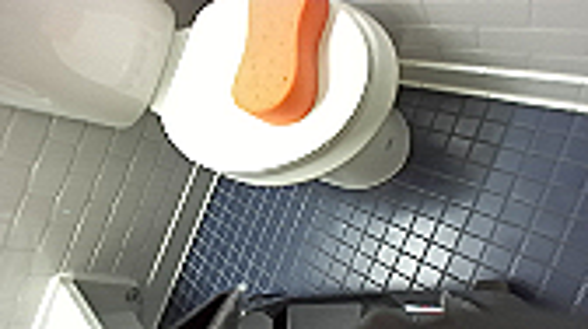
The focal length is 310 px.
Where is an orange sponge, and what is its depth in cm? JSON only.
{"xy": [281, 54], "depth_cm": 42.5}
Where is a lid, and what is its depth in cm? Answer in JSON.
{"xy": [229, 124], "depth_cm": 55.7}
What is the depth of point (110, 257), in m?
1.020
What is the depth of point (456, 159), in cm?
74.6
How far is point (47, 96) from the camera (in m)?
0.645
